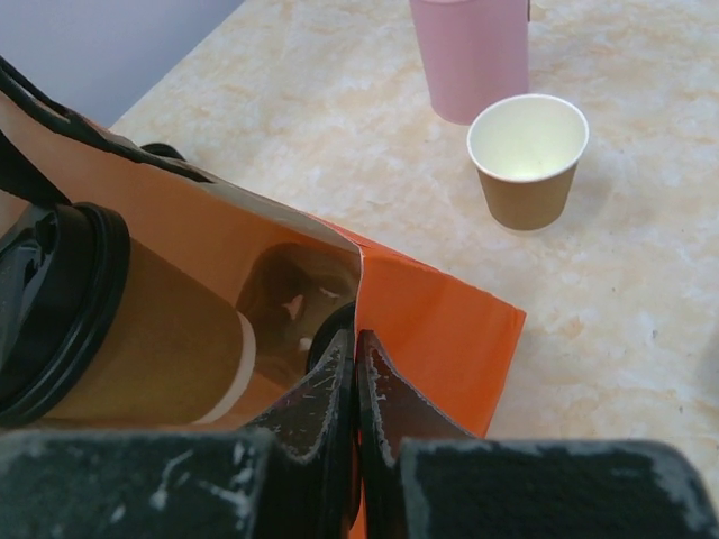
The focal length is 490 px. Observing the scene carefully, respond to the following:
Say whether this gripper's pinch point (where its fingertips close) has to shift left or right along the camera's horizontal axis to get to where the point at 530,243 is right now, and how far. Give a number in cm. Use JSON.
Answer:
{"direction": "right", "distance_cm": 15.0}

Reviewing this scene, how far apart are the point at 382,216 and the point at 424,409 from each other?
40.4 centimetres

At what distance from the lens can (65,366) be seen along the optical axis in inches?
6.36

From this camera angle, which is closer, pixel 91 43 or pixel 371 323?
pixel 371 323

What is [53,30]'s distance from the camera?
2.167 ft

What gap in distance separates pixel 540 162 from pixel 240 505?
1.451 feet

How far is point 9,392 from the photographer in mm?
162

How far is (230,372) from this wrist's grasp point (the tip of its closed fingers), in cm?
10.0

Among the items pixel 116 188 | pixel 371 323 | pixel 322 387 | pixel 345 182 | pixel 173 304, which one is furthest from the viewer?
pixel 345 182

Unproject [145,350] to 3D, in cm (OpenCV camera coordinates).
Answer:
(-8.1, 3.1, 18.6)

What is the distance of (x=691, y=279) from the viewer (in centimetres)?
36.5

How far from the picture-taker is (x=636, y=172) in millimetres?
425

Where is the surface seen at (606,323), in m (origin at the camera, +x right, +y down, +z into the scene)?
(0.190, 0.042, 0.367)

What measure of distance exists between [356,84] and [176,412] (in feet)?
1.61

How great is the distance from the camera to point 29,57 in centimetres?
65.5

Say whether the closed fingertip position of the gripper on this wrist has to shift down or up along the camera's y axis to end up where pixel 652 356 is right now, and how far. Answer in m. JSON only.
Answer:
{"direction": "down", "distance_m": 0.042}

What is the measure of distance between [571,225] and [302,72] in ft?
1.34

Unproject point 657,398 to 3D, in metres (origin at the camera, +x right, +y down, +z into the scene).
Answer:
(0.208, 0.090, 0.330)

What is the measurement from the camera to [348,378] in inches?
4.18

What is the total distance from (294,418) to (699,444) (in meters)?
0.34

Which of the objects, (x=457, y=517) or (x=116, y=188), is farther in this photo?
(x=116, y=188)

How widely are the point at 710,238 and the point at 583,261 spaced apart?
97 mm

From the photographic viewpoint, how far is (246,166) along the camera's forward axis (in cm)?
58.0

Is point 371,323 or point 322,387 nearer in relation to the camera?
point 322,387

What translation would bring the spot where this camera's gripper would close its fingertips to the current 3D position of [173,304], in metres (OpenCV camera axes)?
(-0.075, -0.007, 0.050)

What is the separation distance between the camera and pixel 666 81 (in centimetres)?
46.7

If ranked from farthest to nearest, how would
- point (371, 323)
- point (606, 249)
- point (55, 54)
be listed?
point (55, 54) > point (606, 249) > point (371, 323)
